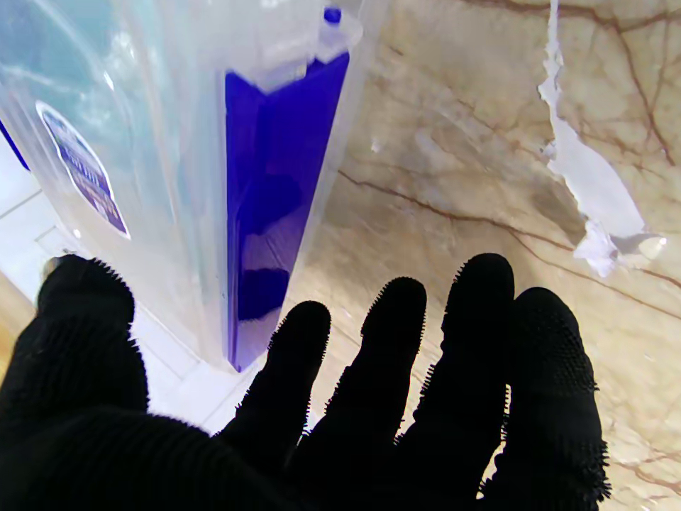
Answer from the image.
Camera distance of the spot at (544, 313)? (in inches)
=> 3.6 inches
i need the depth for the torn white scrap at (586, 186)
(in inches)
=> 4.3 inches
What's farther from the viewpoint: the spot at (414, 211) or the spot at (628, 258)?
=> The spot at (414, 211)
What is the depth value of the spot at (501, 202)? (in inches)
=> 5.1 inches
